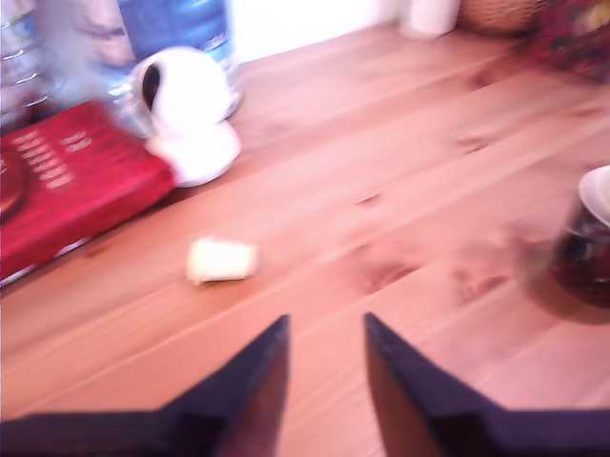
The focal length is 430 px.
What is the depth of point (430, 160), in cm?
45.3
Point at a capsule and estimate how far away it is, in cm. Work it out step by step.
Position in the image: (221, 260)
Opposite edges: (221, 240), (221, 281)
Size in pixels = 281 - 240 = 41 px
True size ~ 3.2 cm
Distance = focal length * true size / size in pixels = 430 * 3.2 / 41 = 33.6 cm
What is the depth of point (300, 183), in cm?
43.2
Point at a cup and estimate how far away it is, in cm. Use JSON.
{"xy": [580, 249], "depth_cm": 30.9}
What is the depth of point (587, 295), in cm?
32.3
